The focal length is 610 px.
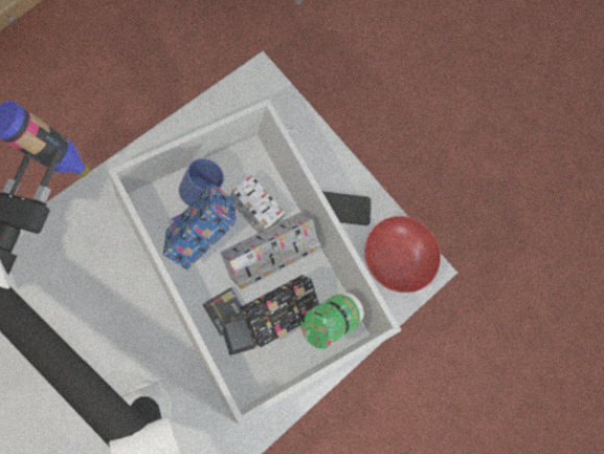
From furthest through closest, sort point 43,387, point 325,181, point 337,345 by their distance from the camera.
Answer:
point 325,181 > point 337,345 > point 43,387

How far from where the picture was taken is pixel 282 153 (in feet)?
4.800

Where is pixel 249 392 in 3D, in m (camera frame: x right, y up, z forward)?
(-0.121, -0.381, 1.399)

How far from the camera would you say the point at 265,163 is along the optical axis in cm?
155.2

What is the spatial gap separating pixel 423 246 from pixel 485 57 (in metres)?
1.410

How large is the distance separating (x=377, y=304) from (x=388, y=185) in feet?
3.664

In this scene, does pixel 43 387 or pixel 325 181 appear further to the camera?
pixel 325 181

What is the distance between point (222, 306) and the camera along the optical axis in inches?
55.44

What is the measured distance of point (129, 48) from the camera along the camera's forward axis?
233.6 centimetres

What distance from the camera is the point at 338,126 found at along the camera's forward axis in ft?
7.977

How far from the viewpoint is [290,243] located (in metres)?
1.389

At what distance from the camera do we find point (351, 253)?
1359mm

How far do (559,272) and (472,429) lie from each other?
28.09 inches

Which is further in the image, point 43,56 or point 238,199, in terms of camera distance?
point 43,56

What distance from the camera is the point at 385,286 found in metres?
1.479

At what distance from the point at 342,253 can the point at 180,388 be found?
1.580 feet

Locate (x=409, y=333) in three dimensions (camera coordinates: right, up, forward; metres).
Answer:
(0.394, -0.392, 2.273)
